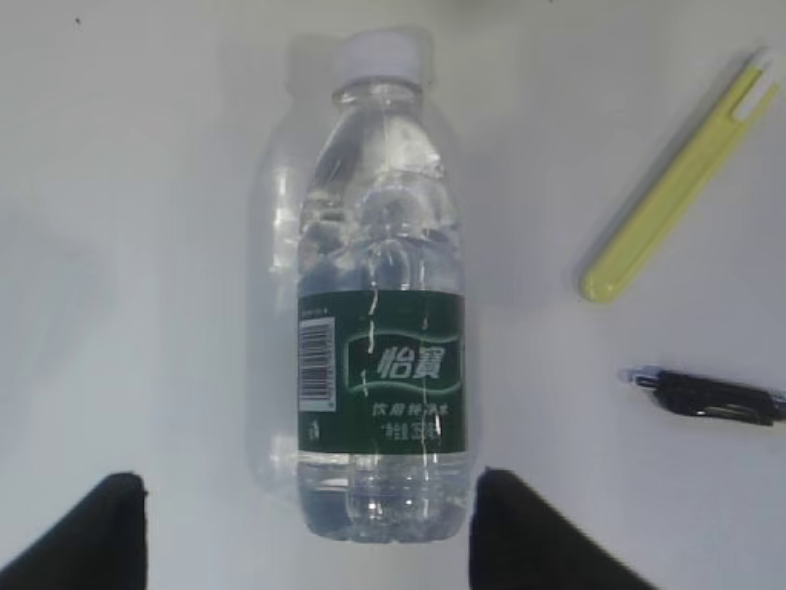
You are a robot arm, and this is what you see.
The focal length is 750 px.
What is the cap's position relative to the fingertips, in the tool frame, in mm?
27 to the right, then 67 up, then 186 forward
What advance is still needed to bring the fingertips level with the black pen, in mm? Leave out the unit.
173
Estimate how far the black pen sits to the left or right of the gripper tips. Report lengths in mm.
154 to the right
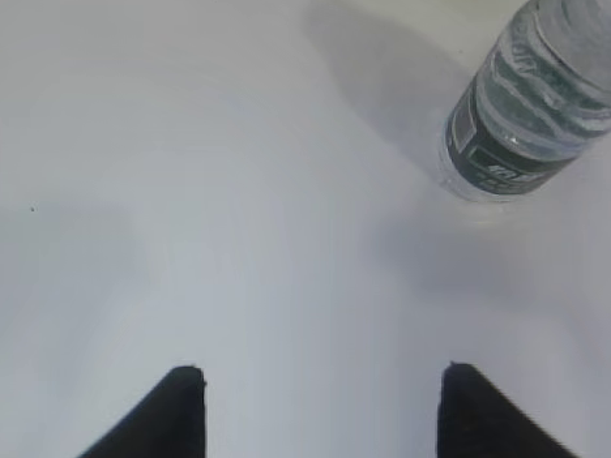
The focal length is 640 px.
What is the bottle @ (x=576, y=60)'s position relative to the fingertips, in the tool frame, in mm?
86 to the right, then 52 up, then 125 forward
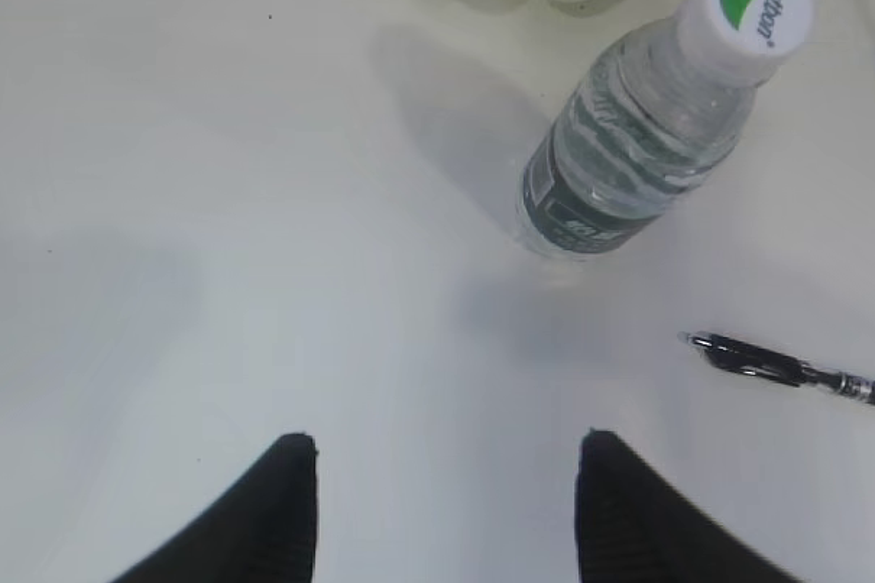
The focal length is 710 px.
What is the cap's position relative to the fingertips, in the tool frame, in mm?
77 to the right, then 72 up, then 99 forward
